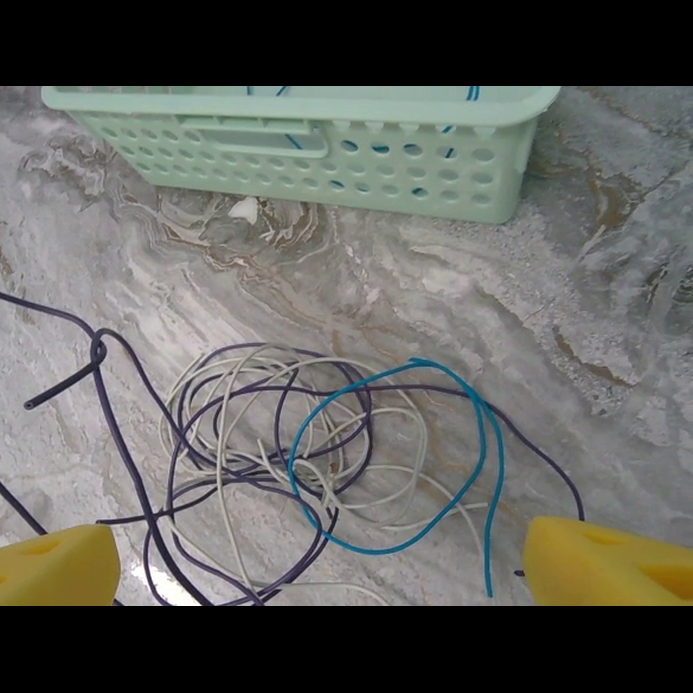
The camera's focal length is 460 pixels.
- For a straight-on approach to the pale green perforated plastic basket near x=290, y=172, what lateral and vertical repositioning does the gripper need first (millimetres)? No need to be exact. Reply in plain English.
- Go 13 millimeters to the left and 62 millimeters up.
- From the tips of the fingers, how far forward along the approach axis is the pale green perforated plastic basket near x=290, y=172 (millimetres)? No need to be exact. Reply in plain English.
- Approximately 193 millimeters.
